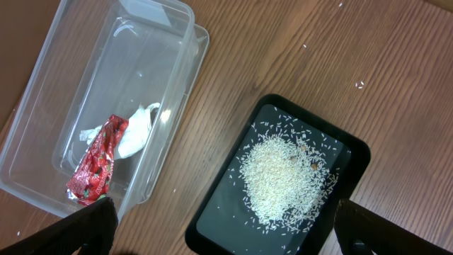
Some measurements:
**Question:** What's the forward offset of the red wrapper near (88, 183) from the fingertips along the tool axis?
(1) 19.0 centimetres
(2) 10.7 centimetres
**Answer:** 1

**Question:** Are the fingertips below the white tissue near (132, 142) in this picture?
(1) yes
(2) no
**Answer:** 1

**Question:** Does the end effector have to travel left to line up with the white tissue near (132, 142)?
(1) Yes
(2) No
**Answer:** 1

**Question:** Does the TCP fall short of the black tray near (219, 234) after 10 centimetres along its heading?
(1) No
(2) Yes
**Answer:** 2

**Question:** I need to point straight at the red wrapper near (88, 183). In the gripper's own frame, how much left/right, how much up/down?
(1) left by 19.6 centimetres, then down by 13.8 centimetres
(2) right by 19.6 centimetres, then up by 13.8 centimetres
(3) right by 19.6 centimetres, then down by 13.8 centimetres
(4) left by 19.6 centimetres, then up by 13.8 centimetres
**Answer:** 1

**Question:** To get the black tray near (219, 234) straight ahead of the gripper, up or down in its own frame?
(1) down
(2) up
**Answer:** 1

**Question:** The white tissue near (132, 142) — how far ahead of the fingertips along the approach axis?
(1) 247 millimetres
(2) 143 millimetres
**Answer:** 1

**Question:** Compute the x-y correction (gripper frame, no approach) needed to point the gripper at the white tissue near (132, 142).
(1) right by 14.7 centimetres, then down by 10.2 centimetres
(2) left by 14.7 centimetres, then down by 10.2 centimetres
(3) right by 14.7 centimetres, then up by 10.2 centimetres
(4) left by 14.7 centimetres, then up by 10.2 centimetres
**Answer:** 2

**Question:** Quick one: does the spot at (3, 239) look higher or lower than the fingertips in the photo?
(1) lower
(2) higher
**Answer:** 1

